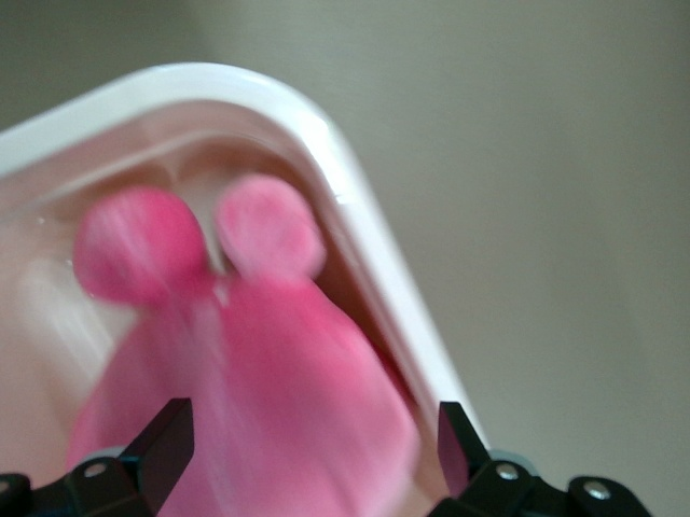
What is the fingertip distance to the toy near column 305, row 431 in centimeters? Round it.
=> 4 centimeters
